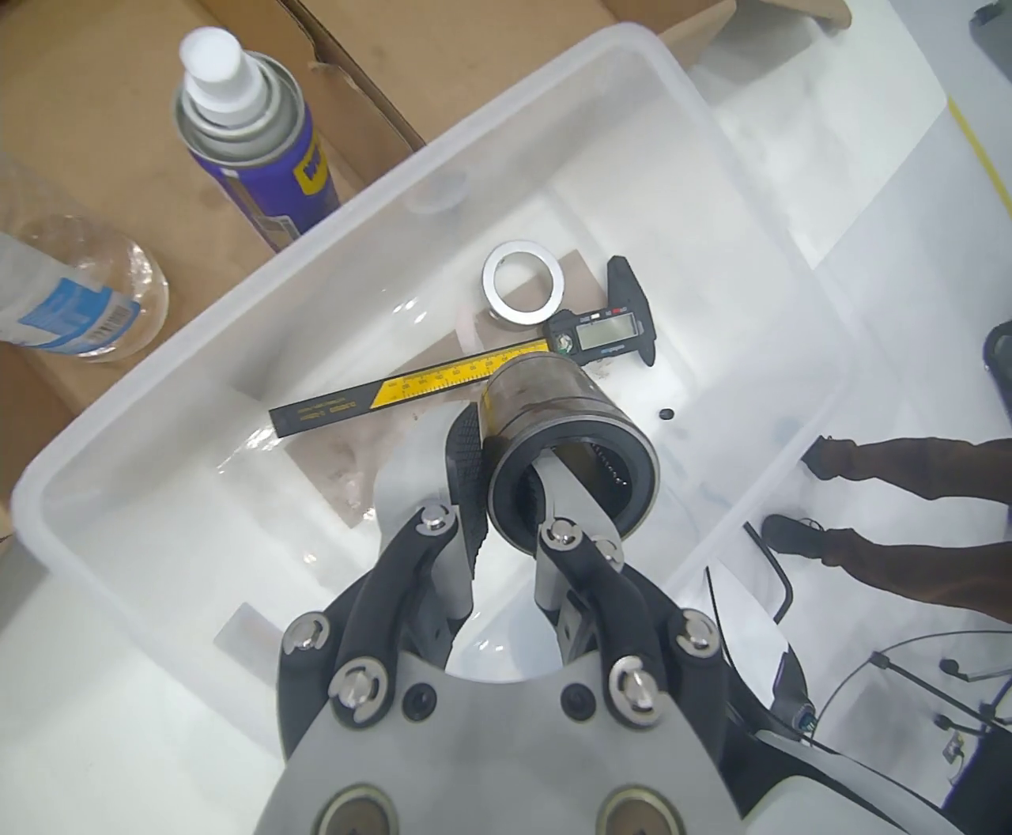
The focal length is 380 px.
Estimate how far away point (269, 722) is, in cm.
12.6
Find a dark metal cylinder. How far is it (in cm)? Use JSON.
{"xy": [539, 404], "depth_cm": 12.1}
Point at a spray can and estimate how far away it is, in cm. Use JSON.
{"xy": [243, 120], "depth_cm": 11.6}
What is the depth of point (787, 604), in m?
1.051
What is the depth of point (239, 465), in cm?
20.5
